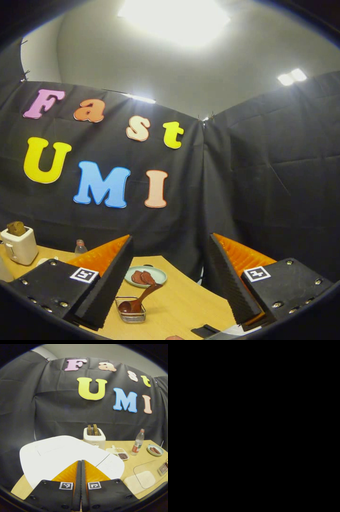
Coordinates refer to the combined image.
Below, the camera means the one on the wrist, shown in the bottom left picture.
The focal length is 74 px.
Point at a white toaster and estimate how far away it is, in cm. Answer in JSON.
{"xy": [94, 436], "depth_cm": 43.5}
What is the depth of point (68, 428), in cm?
80.6
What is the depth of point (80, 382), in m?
0.663
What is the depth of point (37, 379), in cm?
64.1
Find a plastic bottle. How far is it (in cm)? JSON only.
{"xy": [138, 441], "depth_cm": 41.2}
